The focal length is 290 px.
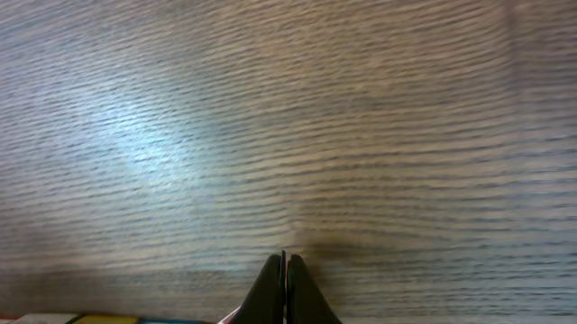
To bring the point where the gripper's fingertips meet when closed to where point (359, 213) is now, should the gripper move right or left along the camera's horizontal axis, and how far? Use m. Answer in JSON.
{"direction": "right", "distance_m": 0.026}

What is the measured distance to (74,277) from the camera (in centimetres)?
13.2

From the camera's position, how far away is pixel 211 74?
11.1 centimetres

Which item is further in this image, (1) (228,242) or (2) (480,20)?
(1) (228,242)

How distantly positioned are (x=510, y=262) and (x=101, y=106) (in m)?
0.16

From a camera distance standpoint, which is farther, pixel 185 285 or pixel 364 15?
pixel 185 285

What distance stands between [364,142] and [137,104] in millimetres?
91

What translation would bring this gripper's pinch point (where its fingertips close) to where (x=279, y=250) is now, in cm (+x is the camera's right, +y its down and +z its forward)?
(-0.2, -0.1, 1.5)

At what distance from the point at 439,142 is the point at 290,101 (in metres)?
0.05

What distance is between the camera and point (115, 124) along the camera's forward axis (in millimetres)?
122

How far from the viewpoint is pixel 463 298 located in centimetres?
9.7

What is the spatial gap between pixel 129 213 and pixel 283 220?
0.07 meters

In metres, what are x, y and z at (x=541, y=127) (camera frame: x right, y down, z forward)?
(0.079, -0.010, 0.090)

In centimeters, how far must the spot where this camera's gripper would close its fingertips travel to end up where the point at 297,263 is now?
1.3

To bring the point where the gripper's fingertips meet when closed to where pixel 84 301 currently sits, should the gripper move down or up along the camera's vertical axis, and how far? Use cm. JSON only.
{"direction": "down", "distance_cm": 2.9}

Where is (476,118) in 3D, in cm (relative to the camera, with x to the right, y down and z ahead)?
(6.1, -1.4, 9.3)

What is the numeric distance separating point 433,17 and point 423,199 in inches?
2.35

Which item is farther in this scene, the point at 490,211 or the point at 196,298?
the point at 196,298

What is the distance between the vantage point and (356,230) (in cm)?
10.3

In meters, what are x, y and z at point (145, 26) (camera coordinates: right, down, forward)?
(-0.056, -0.054, 0.116)

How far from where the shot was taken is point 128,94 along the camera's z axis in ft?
0.39

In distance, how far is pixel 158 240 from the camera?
121mm

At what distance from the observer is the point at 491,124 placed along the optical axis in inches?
3.64

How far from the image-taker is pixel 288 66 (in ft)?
0.34

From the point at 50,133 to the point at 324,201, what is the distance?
0.408 ft
